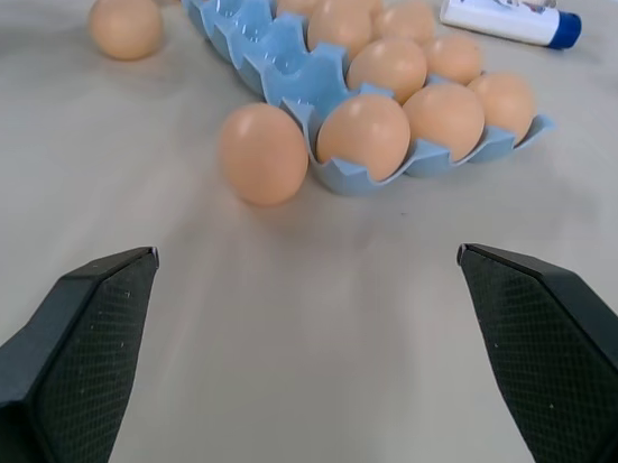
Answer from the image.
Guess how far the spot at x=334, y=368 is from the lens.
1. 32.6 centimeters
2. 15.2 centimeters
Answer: 2. 15.2 centimeters
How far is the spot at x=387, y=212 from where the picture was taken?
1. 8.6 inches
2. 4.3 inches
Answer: 1. 8.6 inches
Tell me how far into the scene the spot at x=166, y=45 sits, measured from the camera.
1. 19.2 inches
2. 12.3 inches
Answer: 2. 12.3 inches
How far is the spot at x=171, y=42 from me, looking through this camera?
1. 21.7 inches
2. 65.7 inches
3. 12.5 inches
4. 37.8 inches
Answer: 3. 12.5 inches
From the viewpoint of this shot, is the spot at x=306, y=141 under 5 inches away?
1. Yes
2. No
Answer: 2. No
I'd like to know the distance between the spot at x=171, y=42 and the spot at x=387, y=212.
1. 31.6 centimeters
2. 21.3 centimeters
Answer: 2. 21.3 centimeters
